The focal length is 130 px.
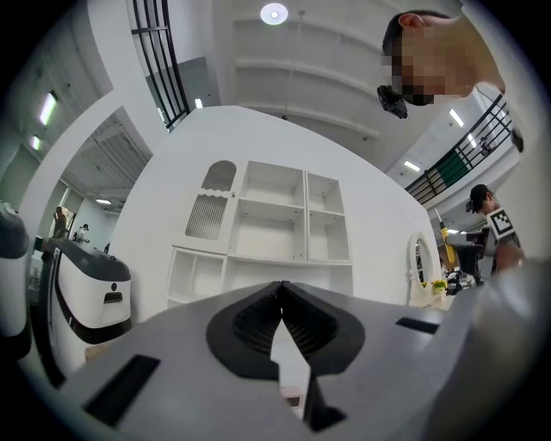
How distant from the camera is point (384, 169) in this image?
4534 millimetres

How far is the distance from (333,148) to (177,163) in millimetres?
1892

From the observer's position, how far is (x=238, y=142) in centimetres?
132.5

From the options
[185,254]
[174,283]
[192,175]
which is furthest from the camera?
[192,175]

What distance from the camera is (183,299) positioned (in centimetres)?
48.4

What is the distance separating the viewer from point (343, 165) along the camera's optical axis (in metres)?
1.387

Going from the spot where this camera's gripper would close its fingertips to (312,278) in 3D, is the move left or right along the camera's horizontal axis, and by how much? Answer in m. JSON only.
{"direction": "right", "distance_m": 0.241}

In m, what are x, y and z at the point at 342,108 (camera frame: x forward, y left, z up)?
(3.689, -2.375, 4.099)

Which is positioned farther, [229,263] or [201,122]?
[201,122]

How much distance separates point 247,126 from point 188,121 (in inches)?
41.87

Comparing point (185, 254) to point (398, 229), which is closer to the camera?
point (185, 254)

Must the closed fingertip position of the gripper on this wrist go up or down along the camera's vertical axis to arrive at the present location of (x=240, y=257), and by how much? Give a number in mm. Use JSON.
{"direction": "down", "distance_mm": 141}

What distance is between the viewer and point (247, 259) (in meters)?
0.648

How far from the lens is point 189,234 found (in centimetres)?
57.9

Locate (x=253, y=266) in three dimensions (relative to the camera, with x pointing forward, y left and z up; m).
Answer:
(0.854, 0.171, -0.330)

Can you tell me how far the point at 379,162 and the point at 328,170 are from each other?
17.684ft

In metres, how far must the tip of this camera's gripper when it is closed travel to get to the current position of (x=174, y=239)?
0.694

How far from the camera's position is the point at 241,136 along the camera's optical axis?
1.379 meters

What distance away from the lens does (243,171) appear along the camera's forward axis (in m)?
0.779

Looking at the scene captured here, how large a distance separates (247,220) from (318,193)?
2.133 ft

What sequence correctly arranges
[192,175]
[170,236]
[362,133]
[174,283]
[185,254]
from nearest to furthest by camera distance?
[174,283], [185,254], [170,236], [192,175], [362,133]

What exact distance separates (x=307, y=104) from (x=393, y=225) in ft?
16.225

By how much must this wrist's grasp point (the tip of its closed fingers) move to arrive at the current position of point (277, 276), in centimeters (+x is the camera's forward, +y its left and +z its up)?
(73.8, 1.3, -34.8)

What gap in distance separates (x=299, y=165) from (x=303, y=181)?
0.494 m

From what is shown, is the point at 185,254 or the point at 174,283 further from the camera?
the point at 185,254

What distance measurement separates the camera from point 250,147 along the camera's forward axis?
4.263 ft

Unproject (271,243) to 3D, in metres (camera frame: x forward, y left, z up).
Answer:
(0.893, 0.047, -0.172)
